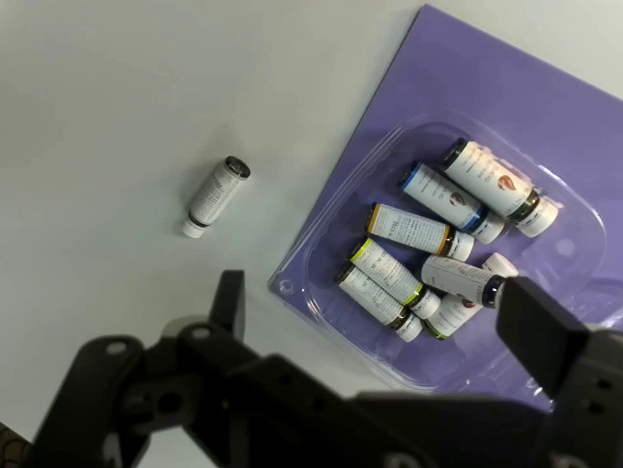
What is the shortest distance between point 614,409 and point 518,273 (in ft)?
0.936

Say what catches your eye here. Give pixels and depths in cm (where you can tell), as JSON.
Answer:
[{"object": "purple mat", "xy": [490, 71], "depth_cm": 33.5}, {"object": "orange-banded bottle", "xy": [407, 229], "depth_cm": 35.7}, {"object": "loose bottle", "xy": [213, 196], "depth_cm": 38.9}, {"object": "table", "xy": [61, 195], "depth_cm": 45.4}, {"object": "clear bowl", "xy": [585, 207]}]

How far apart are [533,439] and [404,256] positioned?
29.5 centimetres

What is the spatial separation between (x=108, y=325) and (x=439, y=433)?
46.7cm

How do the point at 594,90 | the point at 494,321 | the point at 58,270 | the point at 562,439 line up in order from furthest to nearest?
the point at 58,270 > the point at 494,321 > the point at 594,90 > the point at 562,439

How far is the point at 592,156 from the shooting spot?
33.5cm

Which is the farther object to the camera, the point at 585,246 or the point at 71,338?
the point at 71,338

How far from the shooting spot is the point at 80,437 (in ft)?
0.262

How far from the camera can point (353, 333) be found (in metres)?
0.418

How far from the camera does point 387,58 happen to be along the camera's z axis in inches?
13.72

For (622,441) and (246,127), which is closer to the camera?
(622,441)

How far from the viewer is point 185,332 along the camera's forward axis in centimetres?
11.3

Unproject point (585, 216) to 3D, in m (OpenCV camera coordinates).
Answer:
(0.192, -0.012, 0.347)

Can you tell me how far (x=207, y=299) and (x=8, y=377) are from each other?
300 mm

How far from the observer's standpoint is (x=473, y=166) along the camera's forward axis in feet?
1.016

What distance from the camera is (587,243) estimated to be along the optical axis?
0.352m

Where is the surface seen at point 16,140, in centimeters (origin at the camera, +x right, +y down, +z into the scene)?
(-28.7, -9.1, 44.8)

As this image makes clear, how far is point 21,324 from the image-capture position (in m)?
0.517
